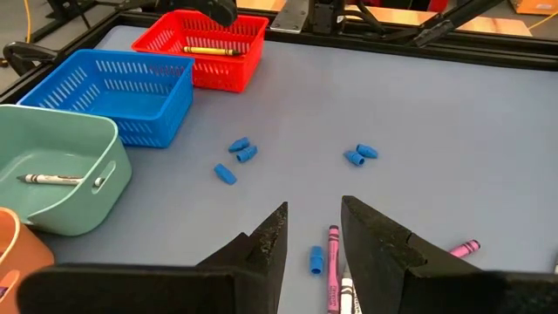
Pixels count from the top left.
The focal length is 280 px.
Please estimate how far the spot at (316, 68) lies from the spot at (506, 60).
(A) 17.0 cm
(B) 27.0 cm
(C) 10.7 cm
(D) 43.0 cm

(B) 27.0 cm

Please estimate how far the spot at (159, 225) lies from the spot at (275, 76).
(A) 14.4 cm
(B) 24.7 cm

(B) 24.7 cm

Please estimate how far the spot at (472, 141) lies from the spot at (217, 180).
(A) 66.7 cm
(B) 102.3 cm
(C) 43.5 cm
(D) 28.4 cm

(D) 28.4 cm

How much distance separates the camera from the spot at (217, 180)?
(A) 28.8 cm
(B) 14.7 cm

(A) 28.8 cm

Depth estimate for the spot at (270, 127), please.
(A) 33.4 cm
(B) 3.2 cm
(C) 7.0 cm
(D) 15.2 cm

(A) 33.4 cm

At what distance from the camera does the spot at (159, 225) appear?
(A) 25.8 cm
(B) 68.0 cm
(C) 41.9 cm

(A) 25.8 cm

